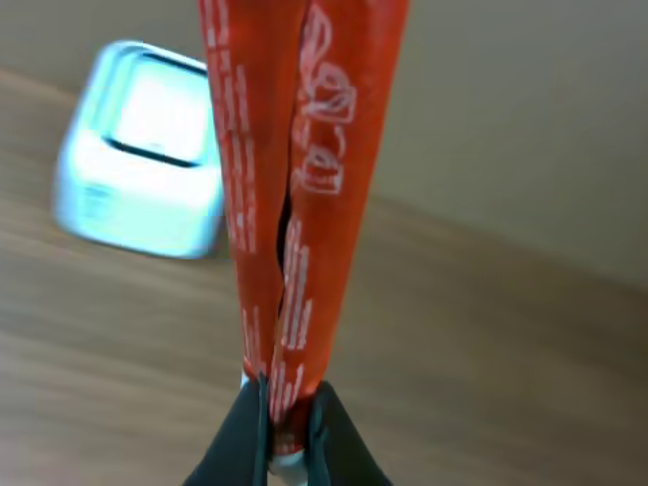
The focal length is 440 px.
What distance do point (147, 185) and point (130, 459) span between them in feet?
0.499

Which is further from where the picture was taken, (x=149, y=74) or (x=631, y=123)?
(x=631, y=123)

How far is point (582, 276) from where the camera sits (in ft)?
1.719

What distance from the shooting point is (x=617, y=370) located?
43.1cm

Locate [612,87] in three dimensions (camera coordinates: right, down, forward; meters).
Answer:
(0.237, -0.129, 0.378)

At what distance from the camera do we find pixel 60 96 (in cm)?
36.3

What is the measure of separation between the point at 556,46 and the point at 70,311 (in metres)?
0.398

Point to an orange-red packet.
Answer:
(294, 177)

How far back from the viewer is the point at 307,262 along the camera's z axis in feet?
0.215

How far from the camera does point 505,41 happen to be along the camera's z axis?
1.150 feet

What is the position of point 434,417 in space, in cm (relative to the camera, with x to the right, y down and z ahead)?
(7.5, 12.0, 30.7)

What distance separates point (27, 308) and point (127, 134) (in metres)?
0.119

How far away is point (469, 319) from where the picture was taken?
39.2 cm

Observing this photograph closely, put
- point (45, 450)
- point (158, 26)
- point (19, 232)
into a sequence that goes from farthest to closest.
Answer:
1. point (158, 26)
2. point (19, 232)
3. point (45, 450)

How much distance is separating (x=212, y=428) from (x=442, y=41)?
324mm

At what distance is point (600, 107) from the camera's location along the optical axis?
39.1 centimetres

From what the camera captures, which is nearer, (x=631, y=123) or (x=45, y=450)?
(x=45, y=450)

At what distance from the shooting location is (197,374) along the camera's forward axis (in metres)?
0.254
